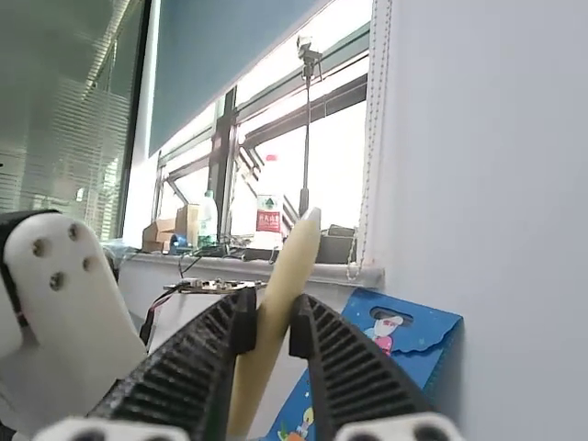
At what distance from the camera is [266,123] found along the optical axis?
1398mm

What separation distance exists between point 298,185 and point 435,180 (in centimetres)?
57.4

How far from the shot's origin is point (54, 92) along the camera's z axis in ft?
8.366

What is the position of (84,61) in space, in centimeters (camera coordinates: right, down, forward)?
(-138.7, -101.7, 264.4)

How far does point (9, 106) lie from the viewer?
2.433 meters

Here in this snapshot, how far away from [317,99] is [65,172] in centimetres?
206.5

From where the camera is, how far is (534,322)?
442 millimetres

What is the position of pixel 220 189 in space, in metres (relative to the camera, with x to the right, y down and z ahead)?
(-0.335, -0.127, 1.690)

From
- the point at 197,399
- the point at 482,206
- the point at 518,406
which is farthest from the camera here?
the point at 482,206

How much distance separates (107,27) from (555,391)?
10.275ft

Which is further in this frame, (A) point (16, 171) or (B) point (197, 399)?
(A) point (16, 171)

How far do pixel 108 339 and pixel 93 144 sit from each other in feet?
9.325

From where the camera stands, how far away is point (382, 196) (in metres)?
0.661

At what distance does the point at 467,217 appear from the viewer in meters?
0.528

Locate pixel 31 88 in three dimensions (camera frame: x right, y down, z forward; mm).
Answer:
(-1632, -796, 2493)

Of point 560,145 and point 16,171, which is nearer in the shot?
point 560,145

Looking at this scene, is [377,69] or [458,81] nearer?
[458,81]

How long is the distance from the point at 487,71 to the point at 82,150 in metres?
2.623

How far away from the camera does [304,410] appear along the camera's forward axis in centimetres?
57.3

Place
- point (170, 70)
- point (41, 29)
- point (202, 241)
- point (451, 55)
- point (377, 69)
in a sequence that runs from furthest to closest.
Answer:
1. point (41, 29)
2. point (170, 70)
3. point (202, 241)
4. point (377, 69)
5. point (451, 55)

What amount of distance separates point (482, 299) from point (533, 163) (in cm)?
16.8

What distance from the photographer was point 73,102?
102.12 inches

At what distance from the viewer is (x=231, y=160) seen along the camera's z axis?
1.678 metres
